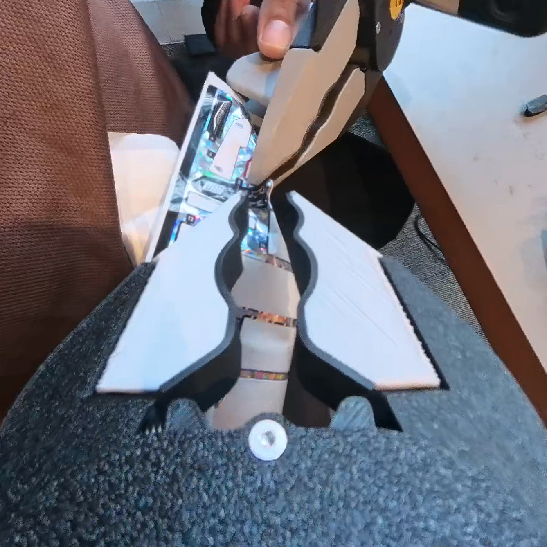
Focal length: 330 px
checking depth order, the surface at (210, 252) or the surface at (415, 390) nearer the camera?
the surface at (415, 390)

How far does the surface at (39, 295) lie from the point of view of this shot?
11.3 cm

Who is nearer to the camera, the white table at (494, 176) or the holographic sticker sheet at (217, 150)?
the holographic sticker sheet

From where this photo was taken, how far away is the surface at (183, 7)?
96.1 cm

distance the white table at (494, 176) and the holographic sticker sheet at (217, 150)
22.7 cm

